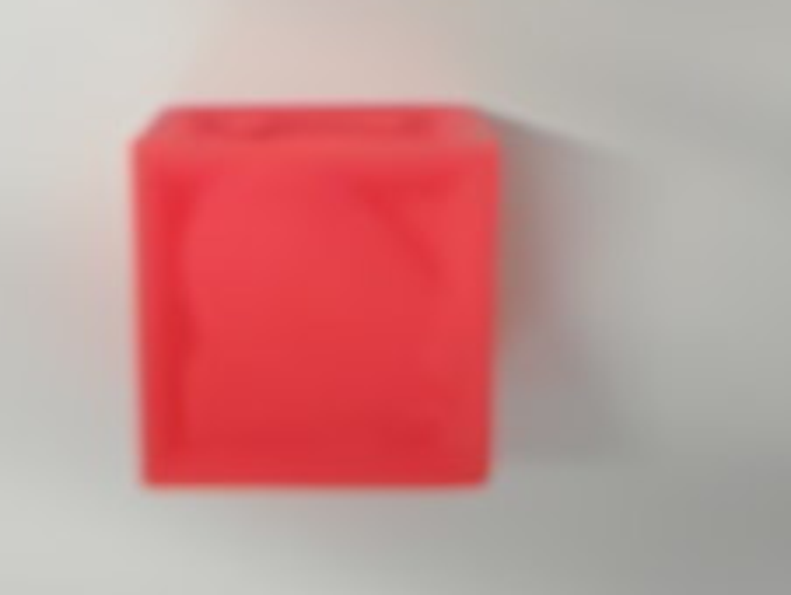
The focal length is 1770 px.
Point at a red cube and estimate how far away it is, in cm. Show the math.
Location: (313, 236)
Edges: (141, 297), (491, 297)
Size in the image = 491 - 141 = 350 px
Real size ≈ 5.2 cm
Depth = focal length · real size / size in the image = 1770 · 5.2 / 350 = 26.3 cm
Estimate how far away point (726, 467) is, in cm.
32.7
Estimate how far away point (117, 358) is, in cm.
32.1
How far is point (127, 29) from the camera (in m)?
0.304
